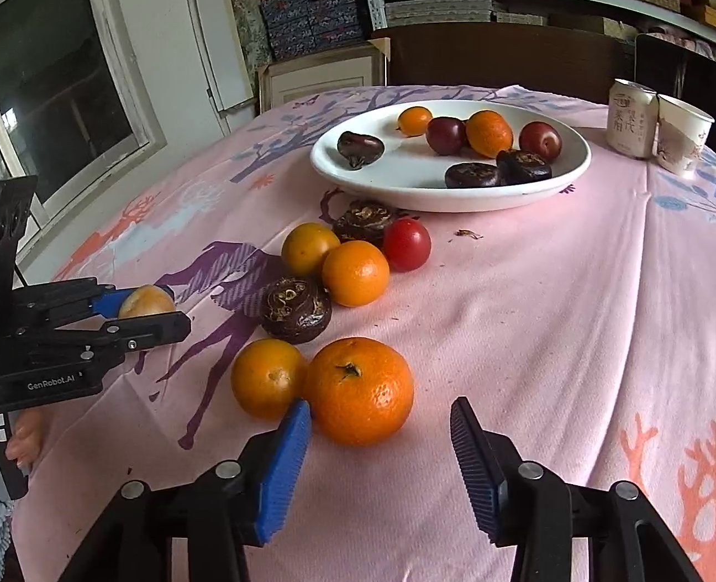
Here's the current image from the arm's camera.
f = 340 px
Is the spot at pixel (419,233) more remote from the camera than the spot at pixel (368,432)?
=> Yes
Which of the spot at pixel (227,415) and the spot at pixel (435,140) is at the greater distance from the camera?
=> The spot at pixel (435,140)
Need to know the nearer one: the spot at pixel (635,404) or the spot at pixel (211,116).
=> The spot at pixel (635,404)
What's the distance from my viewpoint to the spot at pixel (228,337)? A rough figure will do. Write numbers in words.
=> One hundred ninety-eight millimetres
